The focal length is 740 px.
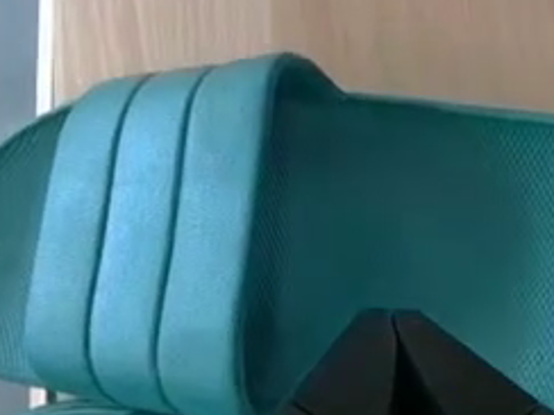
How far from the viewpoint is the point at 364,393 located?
0.075 m

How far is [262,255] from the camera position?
0.633ft

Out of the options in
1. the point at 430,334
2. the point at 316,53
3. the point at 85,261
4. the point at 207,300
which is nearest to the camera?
the point at 430,334

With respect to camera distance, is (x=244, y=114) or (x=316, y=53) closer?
(x=244, y=114)

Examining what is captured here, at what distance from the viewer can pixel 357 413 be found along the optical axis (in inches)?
2.76

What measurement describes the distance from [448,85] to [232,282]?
0.096 metres

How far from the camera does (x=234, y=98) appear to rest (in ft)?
0.627

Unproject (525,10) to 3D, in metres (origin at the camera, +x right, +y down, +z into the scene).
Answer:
(0.076, -0.060, 0.220)

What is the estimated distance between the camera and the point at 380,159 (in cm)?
20.8

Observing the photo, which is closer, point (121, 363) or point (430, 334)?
point (430, 334)

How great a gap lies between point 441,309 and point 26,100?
144.7cm

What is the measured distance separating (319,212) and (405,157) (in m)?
0.029

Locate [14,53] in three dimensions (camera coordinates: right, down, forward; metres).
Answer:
(-0.528, -0.312, 1.538)

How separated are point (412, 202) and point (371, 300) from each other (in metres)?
0.030

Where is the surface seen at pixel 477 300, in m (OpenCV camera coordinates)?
(0.055, 0.025, 0.197)

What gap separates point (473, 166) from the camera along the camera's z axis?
200 mm

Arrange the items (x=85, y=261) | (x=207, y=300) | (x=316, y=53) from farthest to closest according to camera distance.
(x=316, y=53), (x=85, y=261), (x=207, y=300)

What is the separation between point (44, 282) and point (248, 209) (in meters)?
0.066

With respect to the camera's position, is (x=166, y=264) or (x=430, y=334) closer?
(x=430, y=334)

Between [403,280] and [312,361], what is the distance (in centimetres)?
3.4

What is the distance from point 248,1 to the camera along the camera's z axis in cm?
25.2

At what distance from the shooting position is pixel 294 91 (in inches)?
8.13

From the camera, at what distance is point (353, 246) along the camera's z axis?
20.7 cm
